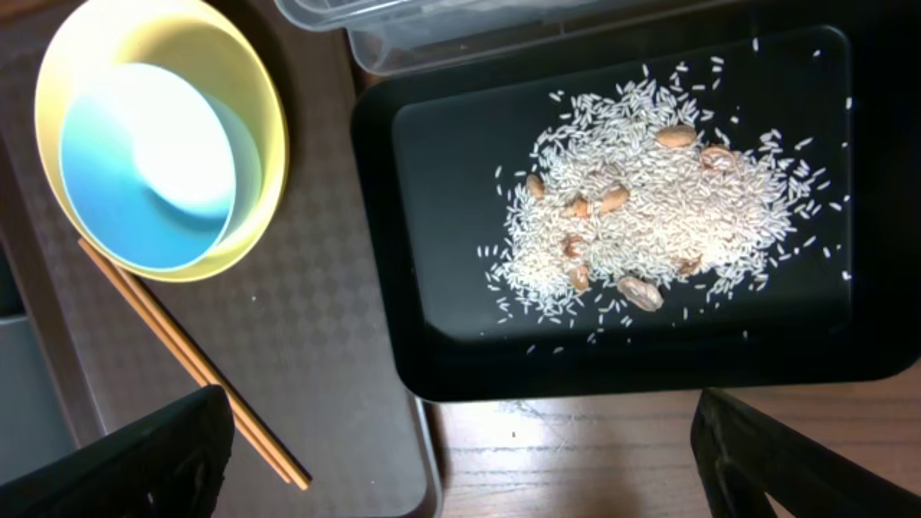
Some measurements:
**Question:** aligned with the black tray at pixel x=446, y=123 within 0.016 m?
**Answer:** no

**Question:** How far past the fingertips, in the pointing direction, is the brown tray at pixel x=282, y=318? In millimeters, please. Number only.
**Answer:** 209

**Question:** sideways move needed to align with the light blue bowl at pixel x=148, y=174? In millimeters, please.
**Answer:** 213 to the left

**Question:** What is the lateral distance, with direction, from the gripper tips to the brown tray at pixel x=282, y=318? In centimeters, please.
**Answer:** 12.4 to the left

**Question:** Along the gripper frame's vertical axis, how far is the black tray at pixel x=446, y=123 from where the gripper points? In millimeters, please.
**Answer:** 28 up

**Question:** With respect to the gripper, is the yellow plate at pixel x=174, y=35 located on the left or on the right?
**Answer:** left

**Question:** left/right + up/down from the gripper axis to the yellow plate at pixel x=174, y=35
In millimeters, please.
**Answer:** 183 to the left, 77 up

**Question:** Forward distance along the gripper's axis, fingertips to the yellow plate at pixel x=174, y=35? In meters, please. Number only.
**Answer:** 0.258

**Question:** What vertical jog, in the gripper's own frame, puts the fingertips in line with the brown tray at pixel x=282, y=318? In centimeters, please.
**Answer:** 10.5 down

